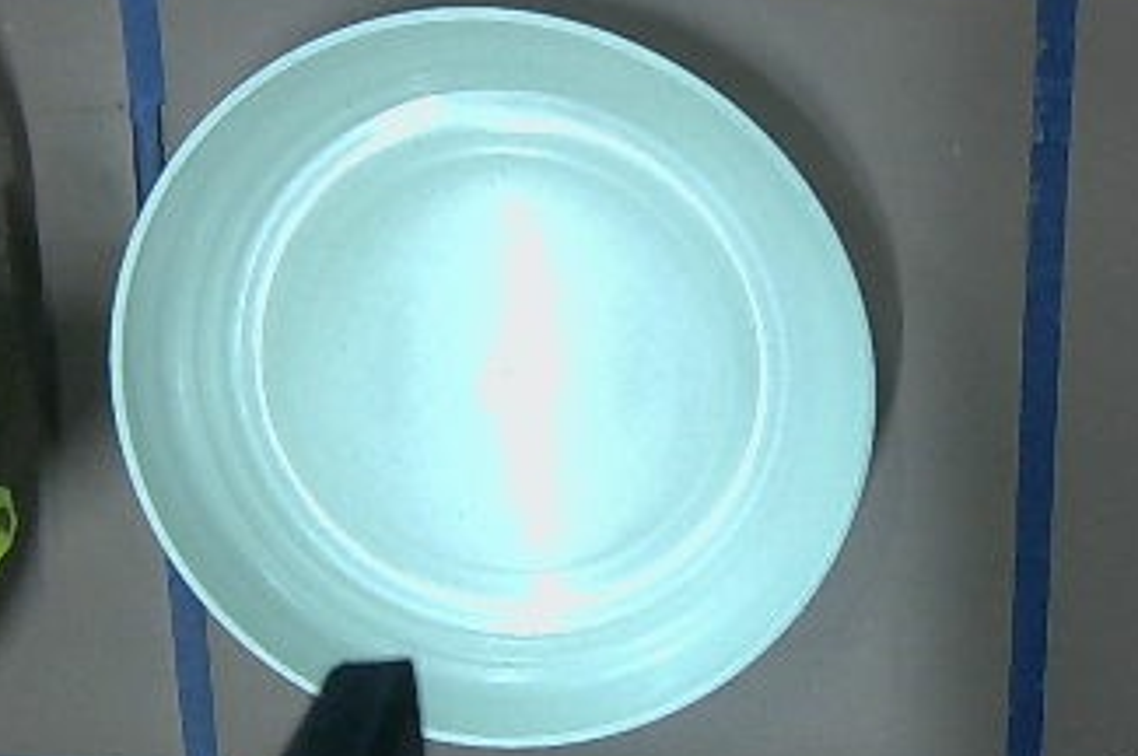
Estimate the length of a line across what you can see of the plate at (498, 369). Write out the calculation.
Real span ≈ 19.7 cm
Edge pixels: (134, 238), (851, 510)
Span in pixels = √((851 - 134)² + (510 - 238)²) = 767 px
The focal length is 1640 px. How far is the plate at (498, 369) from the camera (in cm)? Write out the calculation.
Distance = focal length × real span / span in pixels = 1640 × 19.7 / 767 = 42.1 cm
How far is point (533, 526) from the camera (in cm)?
45.2
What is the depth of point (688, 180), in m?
0.42
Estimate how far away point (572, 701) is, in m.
0.45
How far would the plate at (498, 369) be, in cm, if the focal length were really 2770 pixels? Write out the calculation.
Distance = focal length × real span / span in pixels = 2770 × 19.7 / 767 = 71.1 cm
